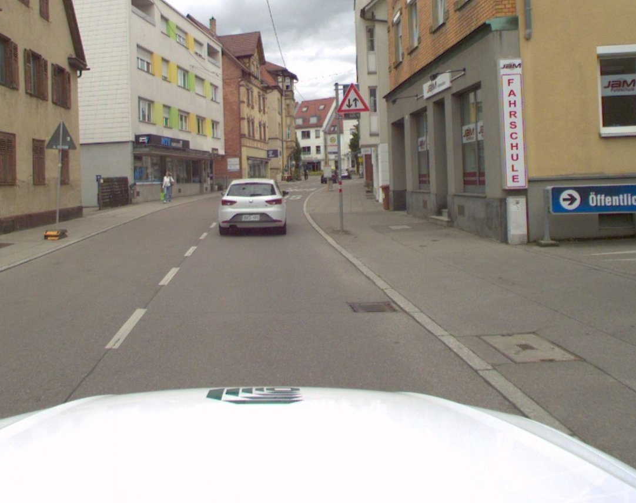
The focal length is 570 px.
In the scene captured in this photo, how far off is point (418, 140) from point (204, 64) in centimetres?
2940

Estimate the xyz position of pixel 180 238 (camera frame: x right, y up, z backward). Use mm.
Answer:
(-3462, 321, -13901)

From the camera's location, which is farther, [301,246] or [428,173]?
[428,173]

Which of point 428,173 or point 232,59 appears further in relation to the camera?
point 232,59

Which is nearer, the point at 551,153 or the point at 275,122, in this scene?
the point at 551,153

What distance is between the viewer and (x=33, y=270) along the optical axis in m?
9.35

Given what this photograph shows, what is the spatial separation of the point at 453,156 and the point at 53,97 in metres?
13.0

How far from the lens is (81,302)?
688 cm

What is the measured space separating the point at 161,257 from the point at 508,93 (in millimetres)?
7386

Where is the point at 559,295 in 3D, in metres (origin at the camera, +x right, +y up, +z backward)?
(2.73, -0.46, -7.14)

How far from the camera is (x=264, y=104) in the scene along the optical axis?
63354 mm

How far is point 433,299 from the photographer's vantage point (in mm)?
7157

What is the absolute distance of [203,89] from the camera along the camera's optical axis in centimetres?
4301

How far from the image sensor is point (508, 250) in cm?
1053

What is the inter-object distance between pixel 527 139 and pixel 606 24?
261 centimetres

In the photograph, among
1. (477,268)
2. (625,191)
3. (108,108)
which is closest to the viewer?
(477,268)

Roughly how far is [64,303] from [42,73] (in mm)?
13209

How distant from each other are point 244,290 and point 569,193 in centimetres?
663

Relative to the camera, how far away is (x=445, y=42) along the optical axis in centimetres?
1444

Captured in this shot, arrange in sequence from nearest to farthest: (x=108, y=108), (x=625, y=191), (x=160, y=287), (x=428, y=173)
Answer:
(x=160, y=287)
(x=625, y=191)
(x=428, y=173)
(x=108, y=108)

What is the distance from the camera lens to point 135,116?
30.4m

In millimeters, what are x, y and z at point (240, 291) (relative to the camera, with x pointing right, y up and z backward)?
(-1054, -502, -7561)

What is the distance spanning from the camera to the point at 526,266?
9.05 m
